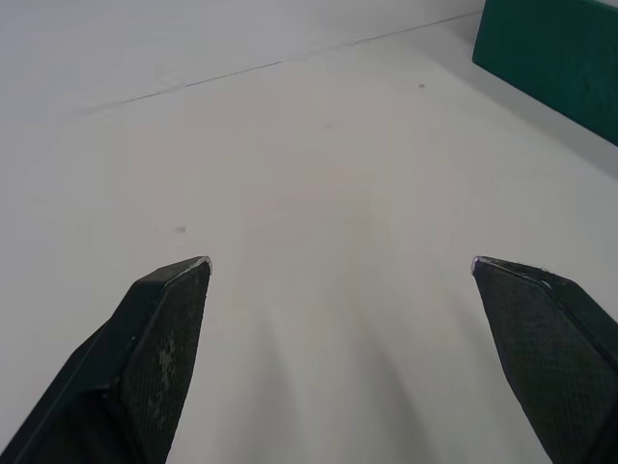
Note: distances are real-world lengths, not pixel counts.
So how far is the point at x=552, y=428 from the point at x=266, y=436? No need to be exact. 0.08 m
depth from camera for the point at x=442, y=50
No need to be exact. 0.29 m
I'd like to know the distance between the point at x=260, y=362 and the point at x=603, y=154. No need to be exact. 0.21 m
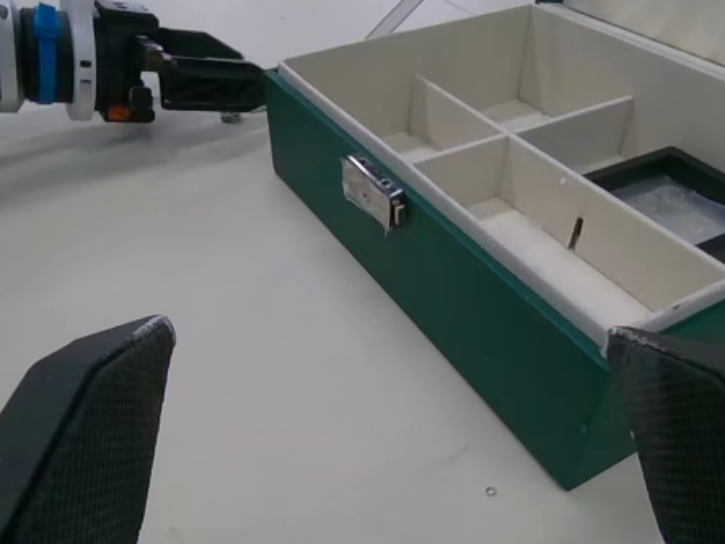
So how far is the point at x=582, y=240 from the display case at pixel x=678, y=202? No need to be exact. 0.06 m
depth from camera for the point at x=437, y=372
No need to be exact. 0.24 m
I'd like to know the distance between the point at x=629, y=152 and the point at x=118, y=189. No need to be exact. 0.28 m
